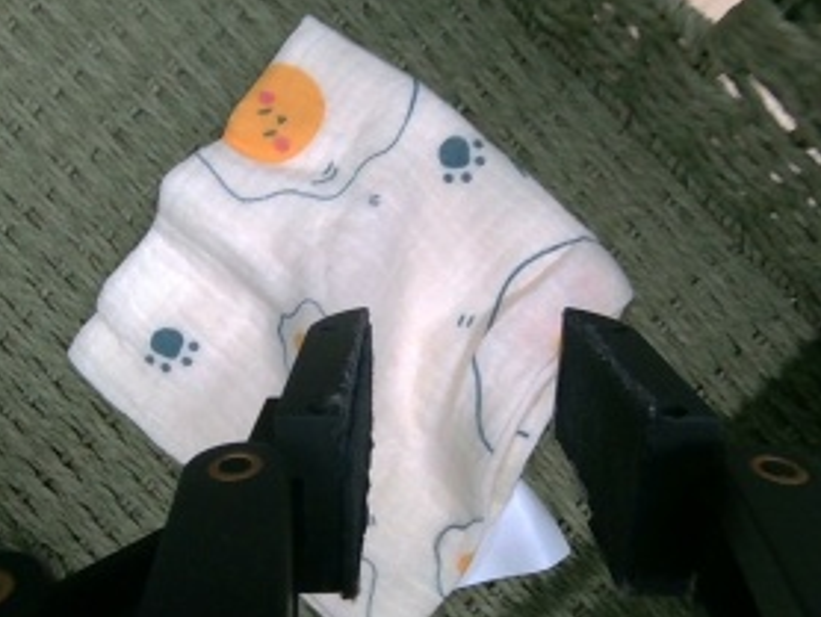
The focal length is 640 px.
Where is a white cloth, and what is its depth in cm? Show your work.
Position in the image: (352, 205)
Endpoints: (172, 176), (515, 479)
Size in pixels = sqrt((515 - 172)^2 + (479 - 176)^2) = 458 px
Actual size: about 13.9 cm
Depth = focal length * actual size / size in pixels = 640 * 13.9 / 458 = 19.4 cm
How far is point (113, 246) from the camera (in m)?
0.224
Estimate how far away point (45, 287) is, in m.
0.225
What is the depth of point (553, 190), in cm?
21.7
